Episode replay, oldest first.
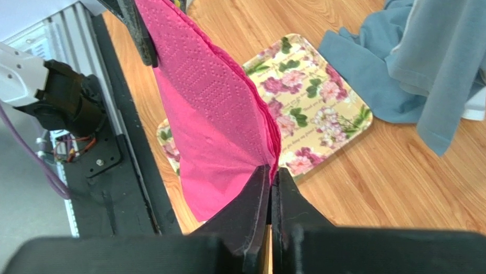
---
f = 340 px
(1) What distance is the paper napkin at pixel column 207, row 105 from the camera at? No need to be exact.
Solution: 13 cm
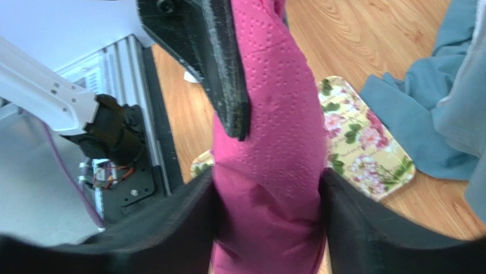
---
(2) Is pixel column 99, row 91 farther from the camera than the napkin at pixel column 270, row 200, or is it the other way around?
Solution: pixel column 99, row 91
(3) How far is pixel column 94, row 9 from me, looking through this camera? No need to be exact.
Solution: 75 cm
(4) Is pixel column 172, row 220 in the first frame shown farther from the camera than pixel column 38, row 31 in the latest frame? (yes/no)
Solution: no
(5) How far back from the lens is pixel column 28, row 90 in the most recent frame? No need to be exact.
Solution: 44 cm
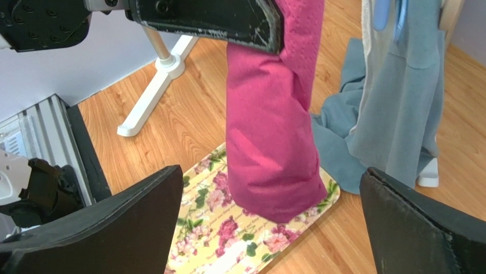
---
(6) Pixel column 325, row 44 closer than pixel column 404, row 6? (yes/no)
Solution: no
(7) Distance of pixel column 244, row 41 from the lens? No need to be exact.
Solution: 13 cm
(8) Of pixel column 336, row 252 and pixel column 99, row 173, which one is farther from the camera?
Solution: pixel column 99, row 173
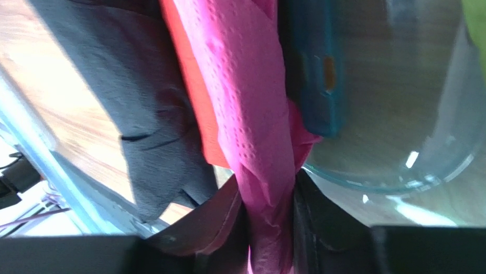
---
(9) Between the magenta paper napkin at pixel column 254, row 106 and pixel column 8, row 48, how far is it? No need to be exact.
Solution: 41 cm
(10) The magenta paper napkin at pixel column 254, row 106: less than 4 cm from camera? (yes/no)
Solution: no
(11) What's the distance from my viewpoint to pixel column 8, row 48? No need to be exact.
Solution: 39 cm
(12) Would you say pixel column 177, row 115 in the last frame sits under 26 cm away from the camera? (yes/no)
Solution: yes
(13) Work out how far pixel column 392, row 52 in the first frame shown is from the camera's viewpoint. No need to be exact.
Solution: 45 cm
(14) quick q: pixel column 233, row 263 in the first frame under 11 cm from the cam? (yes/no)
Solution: yes
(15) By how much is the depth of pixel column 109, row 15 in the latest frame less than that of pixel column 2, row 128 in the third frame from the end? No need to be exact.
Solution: 70 cm
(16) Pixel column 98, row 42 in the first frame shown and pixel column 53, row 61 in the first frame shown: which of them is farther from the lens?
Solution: pixel column 98, row 42 in the first frame shown
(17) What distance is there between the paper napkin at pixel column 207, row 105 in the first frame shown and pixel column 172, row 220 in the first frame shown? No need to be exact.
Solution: 43 cm
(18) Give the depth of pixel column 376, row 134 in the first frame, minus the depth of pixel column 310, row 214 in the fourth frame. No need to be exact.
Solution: 40 cm
